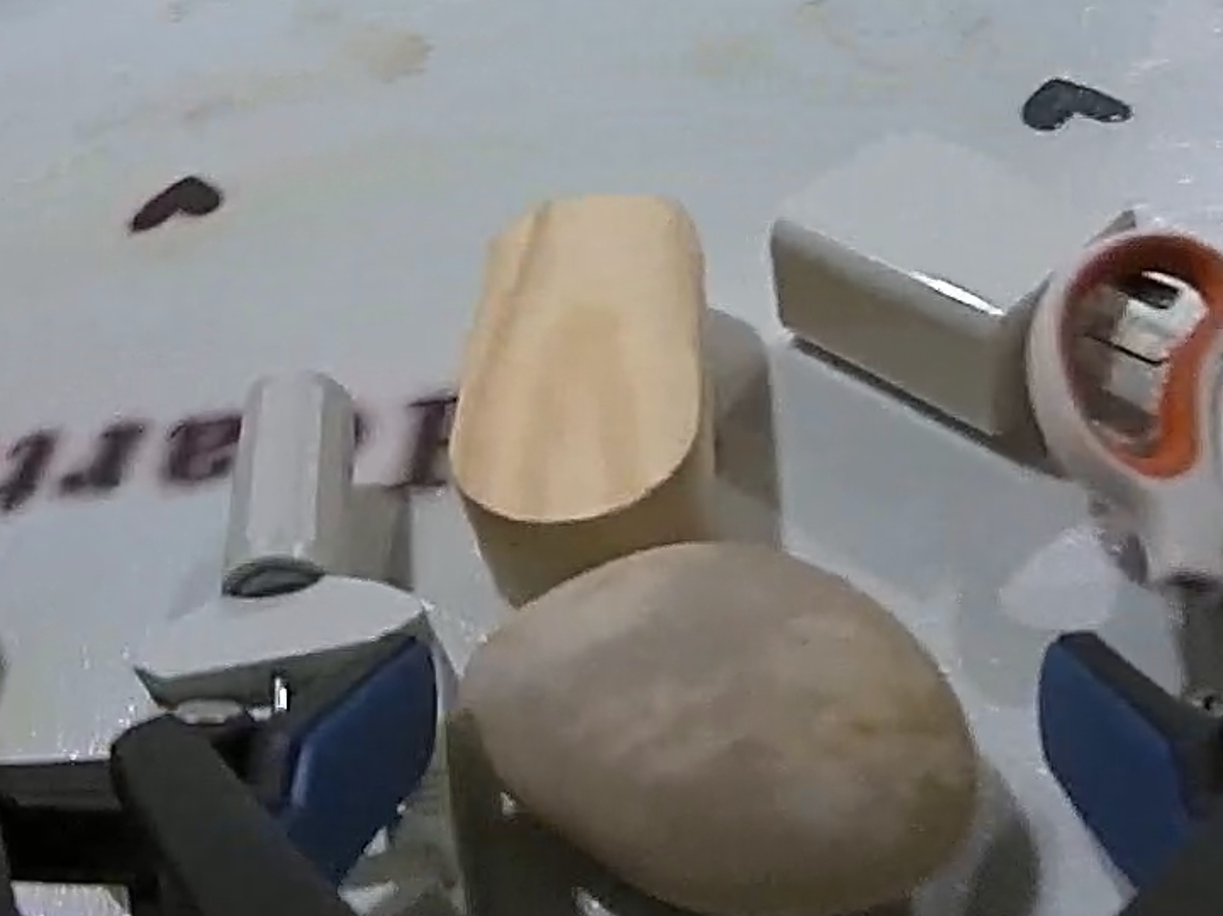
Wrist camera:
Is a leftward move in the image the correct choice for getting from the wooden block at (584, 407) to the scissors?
no
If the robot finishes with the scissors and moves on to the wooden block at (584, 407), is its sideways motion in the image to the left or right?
left
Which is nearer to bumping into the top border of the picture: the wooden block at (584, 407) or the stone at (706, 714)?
the wooden block
